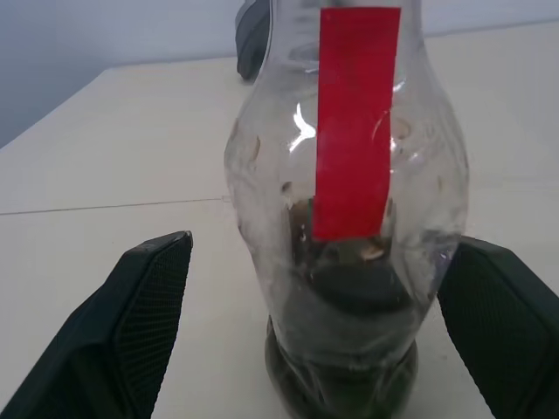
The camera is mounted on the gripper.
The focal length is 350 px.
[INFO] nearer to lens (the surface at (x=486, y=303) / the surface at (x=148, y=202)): the surface at (x=486, y=303)
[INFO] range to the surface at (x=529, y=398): 0.061 m
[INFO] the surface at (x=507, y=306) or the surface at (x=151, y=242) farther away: the surface at (x=151, y=242)
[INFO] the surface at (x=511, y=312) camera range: 0.066 m
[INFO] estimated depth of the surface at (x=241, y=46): 0.385 m
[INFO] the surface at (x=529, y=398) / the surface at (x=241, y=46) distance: 0.400 m
